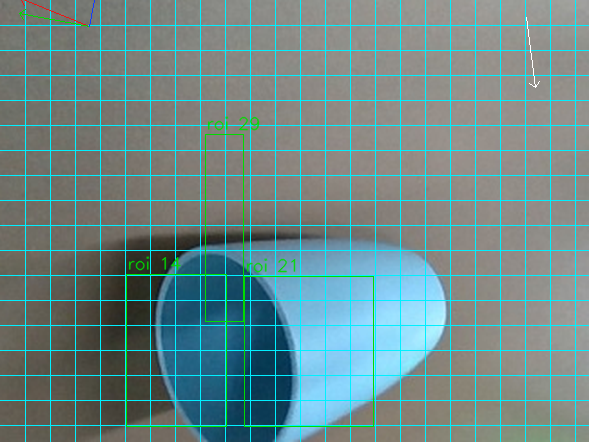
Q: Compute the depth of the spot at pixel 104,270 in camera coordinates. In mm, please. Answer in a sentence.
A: I'd estimate 256 millimetres.
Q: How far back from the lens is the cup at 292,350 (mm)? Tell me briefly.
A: Maybe 226 millimetres.
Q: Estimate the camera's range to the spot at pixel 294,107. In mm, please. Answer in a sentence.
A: That's 285 millimetres.
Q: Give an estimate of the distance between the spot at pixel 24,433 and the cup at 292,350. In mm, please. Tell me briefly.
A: Best guess: 105 millimetres.
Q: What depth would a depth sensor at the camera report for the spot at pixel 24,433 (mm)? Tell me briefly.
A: 257 millimetres or so.
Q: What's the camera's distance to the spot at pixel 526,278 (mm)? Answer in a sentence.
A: The depth is 452 millimetres.
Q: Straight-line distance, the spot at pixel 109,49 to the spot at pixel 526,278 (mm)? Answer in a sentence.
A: They're about 317 millimetres apart.
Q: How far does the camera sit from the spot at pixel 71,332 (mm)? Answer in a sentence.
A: The spot at pixel 71,332 sits about 256 millimetres away.
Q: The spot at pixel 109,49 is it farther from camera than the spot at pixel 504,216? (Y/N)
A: N
